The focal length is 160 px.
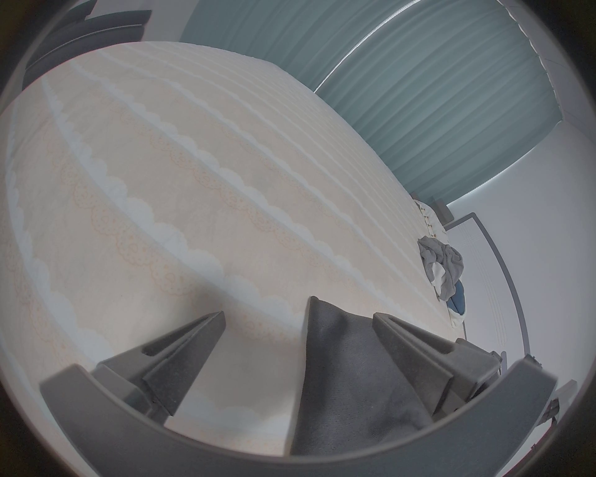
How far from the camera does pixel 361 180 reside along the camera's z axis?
0.359 meters

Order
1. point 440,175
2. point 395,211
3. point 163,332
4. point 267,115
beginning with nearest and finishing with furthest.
point 163,332
point 267,115
point 395,211
point 440,175

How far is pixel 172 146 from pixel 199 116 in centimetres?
6.8

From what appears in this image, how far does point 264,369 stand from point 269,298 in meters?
0.048

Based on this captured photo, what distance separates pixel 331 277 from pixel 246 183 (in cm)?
12.2

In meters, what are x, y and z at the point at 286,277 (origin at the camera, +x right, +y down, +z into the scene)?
(-0.008, 0.031, 0.126)

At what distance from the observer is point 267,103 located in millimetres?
262

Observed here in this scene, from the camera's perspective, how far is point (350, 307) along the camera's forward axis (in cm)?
15.4

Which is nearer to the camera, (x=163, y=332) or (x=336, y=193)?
(x=163, y=332)

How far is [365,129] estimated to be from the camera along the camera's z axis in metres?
1.123

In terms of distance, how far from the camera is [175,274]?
0.263 feet

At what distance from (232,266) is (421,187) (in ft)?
6.177

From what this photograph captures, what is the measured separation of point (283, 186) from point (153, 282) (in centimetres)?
14.7

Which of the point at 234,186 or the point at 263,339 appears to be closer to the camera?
the point at 263,339

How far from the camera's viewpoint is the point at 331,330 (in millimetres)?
113

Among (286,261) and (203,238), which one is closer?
(203,238)

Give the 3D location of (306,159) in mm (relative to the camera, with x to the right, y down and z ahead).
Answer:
(15, -124, 236)

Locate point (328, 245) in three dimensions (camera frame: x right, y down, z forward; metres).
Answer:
(0.034, 0.007, 0.174)

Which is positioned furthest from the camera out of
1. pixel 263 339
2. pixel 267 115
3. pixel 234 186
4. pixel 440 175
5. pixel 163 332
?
pixel 440 175

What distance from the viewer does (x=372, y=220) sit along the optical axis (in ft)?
0.947

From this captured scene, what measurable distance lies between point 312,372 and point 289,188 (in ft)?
0.565

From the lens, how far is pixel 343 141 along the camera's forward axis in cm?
47.6

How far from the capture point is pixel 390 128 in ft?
3.443
